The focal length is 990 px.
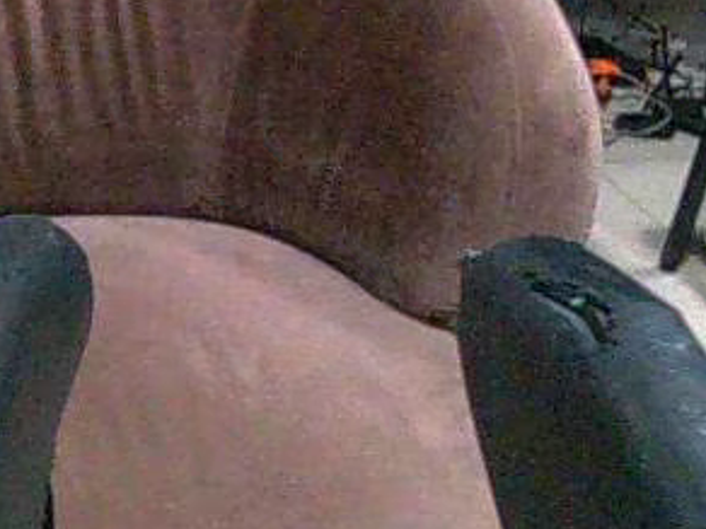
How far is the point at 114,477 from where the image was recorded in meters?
0.599

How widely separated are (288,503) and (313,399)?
94 millimetres

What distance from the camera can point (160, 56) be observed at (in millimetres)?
851

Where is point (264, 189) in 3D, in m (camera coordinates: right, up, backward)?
(-0.081, 0.067, -0.889)

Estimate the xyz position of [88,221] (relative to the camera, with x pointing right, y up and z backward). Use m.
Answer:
(-0.241, 0.039, -0.878)

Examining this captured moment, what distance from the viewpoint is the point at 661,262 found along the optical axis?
1.672 metres

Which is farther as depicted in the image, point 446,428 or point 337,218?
point 337,218

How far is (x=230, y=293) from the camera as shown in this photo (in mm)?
795

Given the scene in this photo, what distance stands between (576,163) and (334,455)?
28.6cm

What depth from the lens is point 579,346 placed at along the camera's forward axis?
8.0 centimetres

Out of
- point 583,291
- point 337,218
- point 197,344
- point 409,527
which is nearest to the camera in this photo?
point 583,291

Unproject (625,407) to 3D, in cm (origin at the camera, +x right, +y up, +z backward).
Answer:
(1.8, -1.0, -7.3)

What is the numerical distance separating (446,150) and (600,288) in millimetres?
696

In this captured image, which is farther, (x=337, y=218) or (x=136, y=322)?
(x=337, y=218)

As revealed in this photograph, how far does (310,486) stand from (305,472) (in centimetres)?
1.2

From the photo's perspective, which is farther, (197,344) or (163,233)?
(163,233)

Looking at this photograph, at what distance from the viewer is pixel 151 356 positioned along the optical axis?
697 millimetres

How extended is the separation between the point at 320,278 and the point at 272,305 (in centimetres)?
7.2

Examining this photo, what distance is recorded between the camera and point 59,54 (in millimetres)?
828

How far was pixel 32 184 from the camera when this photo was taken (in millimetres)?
862

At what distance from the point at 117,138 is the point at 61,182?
0.065 metres

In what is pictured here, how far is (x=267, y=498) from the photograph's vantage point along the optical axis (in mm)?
614

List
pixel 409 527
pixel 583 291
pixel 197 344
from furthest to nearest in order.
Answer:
pixel 197 344 > pixel 409 527 > pixel 583 291
